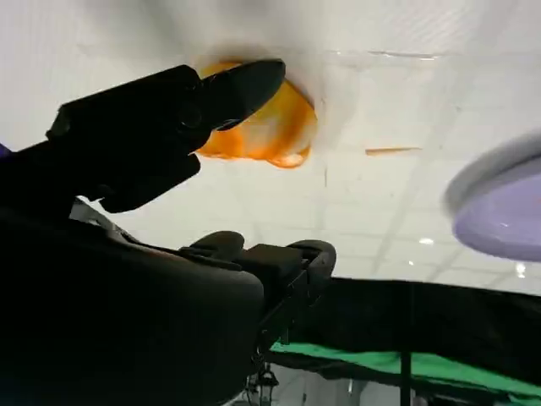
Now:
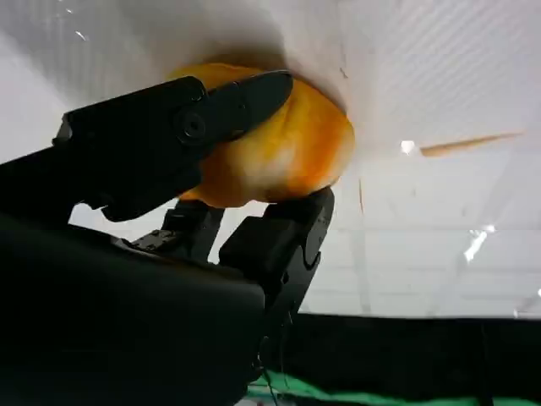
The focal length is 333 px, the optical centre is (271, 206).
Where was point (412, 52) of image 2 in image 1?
[362, 97]
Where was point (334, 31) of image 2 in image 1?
[320, 80]
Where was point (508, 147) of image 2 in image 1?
[416, 155]
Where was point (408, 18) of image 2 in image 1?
[360, 81]
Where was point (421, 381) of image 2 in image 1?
[359, 337]
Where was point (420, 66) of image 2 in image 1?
[366, 104]
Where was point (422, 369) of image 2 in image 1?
[361, 327]
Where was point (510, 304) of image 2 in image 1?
[427, 269]
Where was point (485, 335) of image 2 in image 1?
[415, 303]
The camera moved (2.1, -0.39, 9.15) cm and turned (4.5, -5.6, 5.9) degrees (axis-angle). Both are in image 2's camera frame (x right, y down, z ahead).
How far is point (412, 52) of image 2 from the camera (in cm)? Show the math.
In image 1: (362, 97)
Lens distortion: small
Corrected for the turn = (362, 97) rotated by (-4.5, 5.6, -5.9) degrees = (385, 112)
Disparity in y = 112 - 52 = 60 px
Pixels from centre = 112 - 206 = -94 px
Depth = (focal length · move down - pixels from centre · move ahead) / disparity = (333 · (-0.39) - (-94) · 9.15) / 60 = (-129.87 - (-860.1)) / 60 = 730.23 / 60 = 12.2 cm
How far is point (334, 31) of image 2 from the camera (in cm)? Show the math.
In image 1: (320, 80)
Lens distortion: small
Corrected for the turn = (320, 80) rotated by (-4.5, 5.6, -5.9) degrees = (340, 101)
Disparity in y = 101 - 31 = 70 px
Pixels from centre = 101 - 206 = -105 px
Depth = (focal length · move down - pixels from centre · move ahead) / disparity = (333 · (-0.39) - (-105) · 9.15) / 70 = (-129.87 - (-960.75)) / 70 = 830.88 / 70 = 11.9 cm
